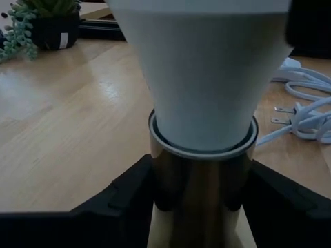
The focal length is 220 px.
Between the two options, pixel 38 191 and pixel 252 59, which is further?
pixel 38 191

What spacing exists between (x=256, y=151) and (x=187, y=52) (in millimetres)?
154

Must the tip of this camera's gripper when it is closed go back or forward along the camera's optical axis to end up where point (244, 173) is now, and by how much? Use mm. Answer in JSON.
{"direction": "back", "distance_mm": 31}

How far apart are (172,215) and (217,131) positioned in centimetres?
4.3

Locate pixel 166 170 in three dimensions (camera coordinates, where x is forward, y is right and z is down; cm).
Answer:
(7.6, 0.0, 1.6)

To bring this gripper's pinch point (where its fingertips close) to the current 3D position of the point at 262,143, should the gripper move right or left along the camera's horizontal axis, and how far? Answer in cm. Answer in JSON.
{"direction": "right", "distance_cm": 6.7}

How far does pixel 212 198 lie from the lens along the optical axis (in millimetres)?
76

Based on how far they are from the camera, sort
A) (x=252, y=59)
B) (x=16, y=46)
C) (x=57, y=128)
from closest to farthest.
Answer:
(x=252, y=59) < (x=57, y=128) < (x=16, y=46)

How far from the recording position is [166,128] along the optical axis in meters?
0.07

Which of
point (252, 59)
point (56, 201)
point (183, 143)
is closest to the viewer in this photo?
point (252, 59)

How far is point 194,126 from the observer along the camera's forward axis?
6.2 centimetres

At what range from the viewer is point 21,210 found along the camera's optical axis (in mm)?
138

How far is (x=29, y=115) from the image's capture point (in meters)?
0.23

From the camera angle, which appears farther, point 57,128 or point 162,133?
point 57,128

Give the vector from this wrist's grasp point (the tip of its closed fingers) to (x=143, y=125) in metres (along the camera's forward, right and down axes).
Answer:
(0.102, -0.035, -0.019)

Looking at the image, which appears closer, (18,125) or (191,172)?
(191,172)

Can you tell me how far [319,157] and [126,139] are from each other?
0.519 ft

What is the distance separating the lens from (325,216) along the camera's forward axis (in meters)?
0.05

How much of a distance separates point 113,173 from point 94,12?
27.11 inches

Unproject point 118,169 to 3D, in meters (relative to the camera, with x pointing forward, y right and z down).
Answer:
(0.165, -0.034, 0.033)

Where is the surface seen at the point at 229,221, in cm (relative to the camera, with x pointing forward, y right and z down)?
(8.9, 2.6, 4.0)

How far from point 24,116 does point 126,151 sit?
12.0cm

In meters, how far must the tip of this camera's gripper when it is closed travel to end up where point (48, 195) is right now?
0.10

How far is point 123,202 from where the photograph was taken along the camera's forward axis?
6.2cm

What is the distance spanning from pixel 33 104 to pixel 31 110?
1.2 centimetres

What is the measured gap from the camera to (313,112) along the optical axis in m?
0.18

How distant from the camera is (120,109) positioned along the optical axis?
0.23 metres
